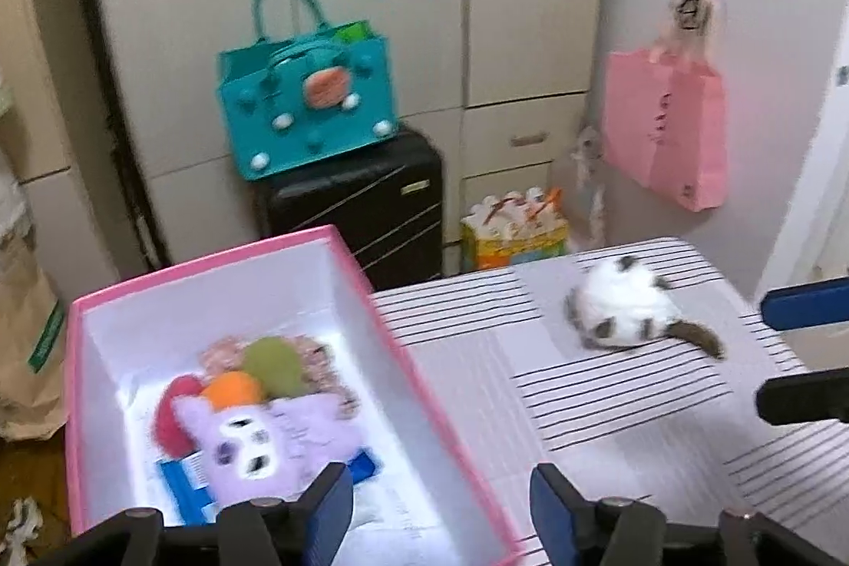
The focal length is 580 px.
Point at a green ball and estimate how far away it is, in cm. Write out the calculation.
Pixel: (272, 358)
Edge pixels: (250, 374), (301, 362)
Size in pixels = √((301 − 250)² + (374 − 362)²) = 52 px
Actual size ≈ 3.8 cm
Depth = focal length × actual size / size in pixels = 580 × 3.8 / 52 = 42.4 cm
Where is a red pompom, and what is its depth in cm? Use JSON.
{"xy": [173, 441], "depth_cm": 38.0}
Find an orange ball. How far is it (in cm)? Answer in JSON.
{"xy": [233, 389], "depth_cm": 36.9}
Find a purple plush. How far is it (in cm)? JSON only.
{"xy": [259, 451], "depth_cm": 32.8}
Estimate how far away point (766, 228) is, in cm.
90.7
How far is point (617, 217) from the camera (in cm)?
136.9
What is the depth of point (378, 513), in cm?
37.4
